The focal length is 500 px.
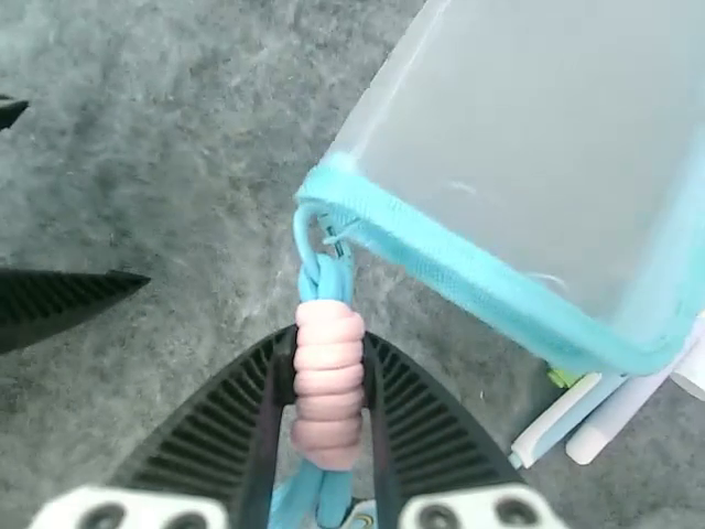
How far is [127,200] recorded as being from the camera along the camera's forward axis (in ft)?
0.656

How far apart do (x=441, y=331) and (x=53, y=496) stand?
0.171m

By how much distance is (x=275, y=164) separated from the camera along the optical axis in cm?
20.4

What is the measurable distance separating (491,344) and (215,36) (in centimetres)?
17.0

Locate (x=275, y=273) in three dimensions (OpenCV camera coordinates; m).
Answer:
(-0.036, 0.004, 0.204)

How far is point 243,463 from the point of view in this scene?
3.37 inches

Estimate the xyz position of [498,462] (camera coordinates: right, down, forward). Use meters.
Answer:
(0.024, 0.034, 0.086)

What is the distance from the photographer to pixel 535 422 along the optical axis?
0.675ft

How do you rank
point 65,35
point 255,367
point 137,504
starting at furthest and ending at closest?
point 65,35, point 255,367, point 137,504

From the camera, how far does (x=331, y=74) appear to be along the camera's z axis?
205 millimetres

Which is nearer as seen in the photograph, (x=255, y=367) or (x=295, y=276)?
(x=255, y=367)

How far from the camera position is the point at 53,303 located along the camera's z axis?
0.144 meters

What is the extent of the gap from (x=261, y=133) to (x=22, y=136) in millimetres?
94

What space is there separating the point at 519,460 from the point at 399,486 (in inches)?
5.71

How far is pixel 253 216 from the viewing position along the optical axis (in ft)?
0.667

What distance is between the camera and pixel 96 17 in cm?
19.9

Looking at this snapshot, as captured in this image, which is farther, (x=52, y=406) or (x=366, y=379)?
(x=52, y=406)

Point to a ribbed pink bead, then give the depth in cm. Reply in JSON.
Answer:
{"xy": [327, 379], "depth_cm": 11.6}
